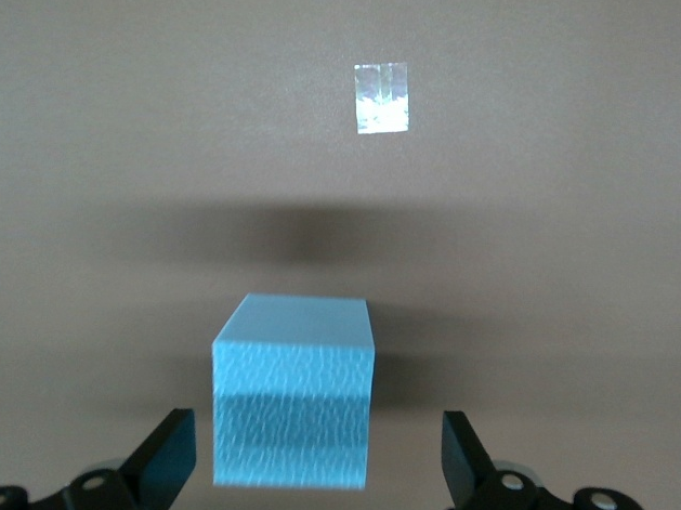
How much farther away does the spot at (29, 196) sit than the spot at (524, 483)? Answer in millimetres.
Compared with the spot at (524, 483), the spot at (29, 196) is farther from the lens by 95 millimetres.
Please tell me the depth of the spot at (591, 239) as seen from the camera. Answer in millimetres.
Looking through the camera, the spot at (591, 239) is about 206 millimetres away.
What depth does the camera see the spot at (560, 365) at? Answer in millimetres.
The range from the camera to the spot at (560, 365) is 220 millimetres.
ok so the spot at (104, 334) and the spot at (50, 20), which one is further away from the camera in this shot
Between the spot at (104, 334) and the spot at (50, 20), the greater distance from the camera belongs to the spot at (104, 334).
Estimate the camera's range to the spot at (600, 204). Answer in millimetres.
Measured from the camera, the spot at (600, 204) is 203 millimetres away.
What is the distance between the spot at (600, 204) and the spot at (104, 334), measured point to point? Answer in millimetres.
The spot at (104, 334) lies at a distance from the spot at (600, 204) of about 255 millimetres.
